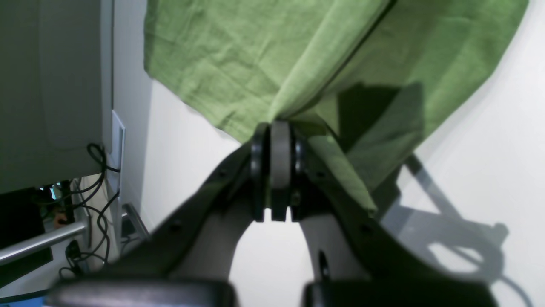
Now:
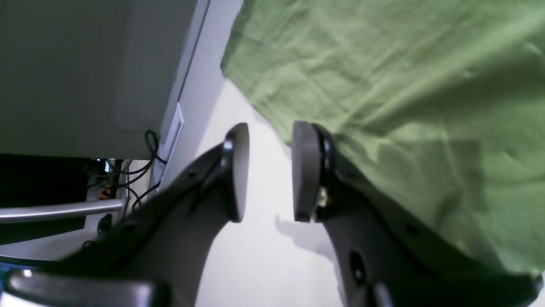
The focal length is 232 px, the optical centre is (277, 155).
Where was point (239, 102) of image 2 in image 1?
[171, 100]
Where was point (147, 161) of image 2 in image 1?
[98, 174]
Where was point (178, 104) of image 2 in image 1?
[113, 111]
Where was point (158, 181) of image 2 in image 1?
[117, 190]
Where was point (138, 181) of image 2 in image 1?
[95, 197]
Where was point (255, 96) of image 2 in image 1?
[183, 91]
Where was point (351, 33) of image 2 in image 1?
[239, 29]
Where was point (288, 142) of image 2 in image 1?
[218, 126]
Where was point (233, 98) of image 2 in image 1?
[164, 96]
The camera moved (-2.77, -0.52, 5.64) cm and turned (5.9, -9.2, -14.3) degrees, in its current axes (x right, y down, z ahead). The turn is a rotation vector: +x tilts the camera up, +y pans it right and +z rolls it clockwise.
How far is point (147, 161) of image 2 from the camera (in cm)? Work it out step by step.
In image 1: (98, 174)
Lens distortion: small
With the camera's turn undone = (98, 174) rotated by (-5.9, 9.2, 14.3) degrees = (148, 159)
Disparity in y = 159 − 161 = -2 px, too small to triangulate
Depth ≈ 65.7 cm
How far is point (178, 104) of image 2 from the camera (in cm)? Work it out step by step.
In image 1: (113, 111)
Lens distortion: small
With the camera's turn undone = (113, 111) rotated by (-5.9, 9.2, 14.3) degrees = (177, 107)
Disparity in y = 107 − 104 = 3 px, too small to triangulate
Depth ≈ 48.1 cm
